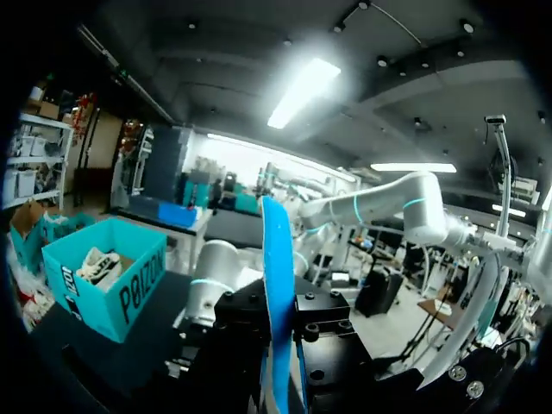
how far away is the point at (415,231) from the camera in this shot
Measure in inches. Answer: roughly 13.9 inches
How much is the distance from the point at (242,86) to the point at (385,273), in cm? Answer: roughly 381.4 centimeters
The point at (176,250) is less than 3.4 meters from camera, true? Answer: yes
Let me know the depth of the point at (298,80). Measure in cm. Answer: roughly 159.6 centimeters
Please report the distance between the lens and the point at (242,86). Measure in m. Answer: roughly 2.836 meters
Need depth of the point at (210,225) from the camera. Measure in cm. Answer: roughly 154.4 centimeters
